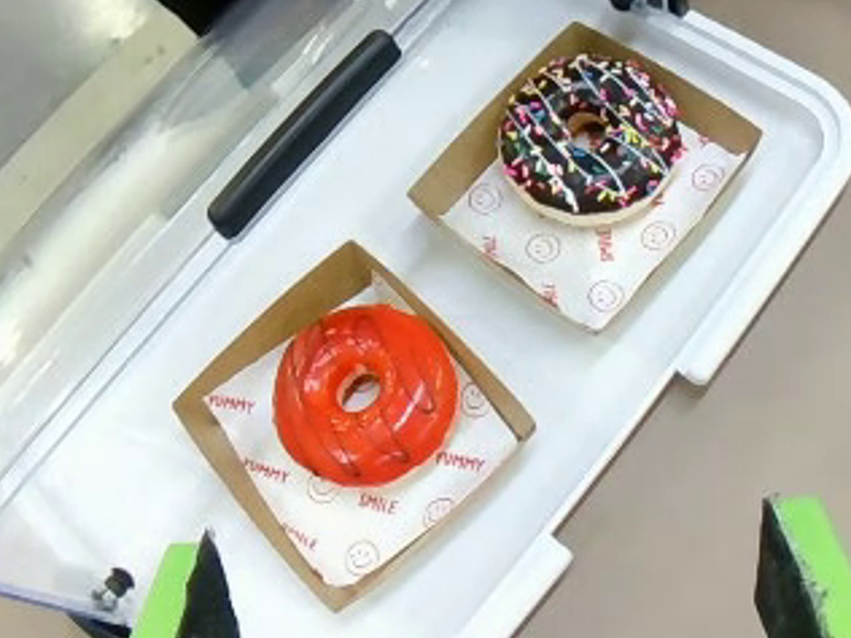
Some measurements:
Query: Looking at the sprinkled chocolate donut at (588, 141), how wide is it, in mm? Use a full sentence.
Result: The sprinkled chocolate donut at (588, 141) is roughly 92mm across.
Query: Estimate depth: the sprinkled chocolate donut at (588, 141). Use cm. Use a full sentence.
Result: Measured from the camera, the sprinkled chocolate donut at (588, 141) is 49.7cm away.
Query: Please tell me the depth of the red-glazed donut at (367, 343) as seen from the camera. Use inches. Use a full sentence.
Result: The red-glazed donut at (367, 343) has a depth from the camera of 18.3in.
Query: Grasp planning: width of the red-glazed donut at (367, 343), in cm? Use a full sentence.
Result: Edge to edge, the red-glazed donut at (367, 343) spans 8.9cm.
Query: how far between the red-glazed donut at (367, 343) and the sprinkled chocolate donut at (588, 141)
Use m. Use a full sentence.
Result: The red-glazed donut at (367, 343) and the sprinkled chocolate donut at (588, 141) are 0.152m apart.
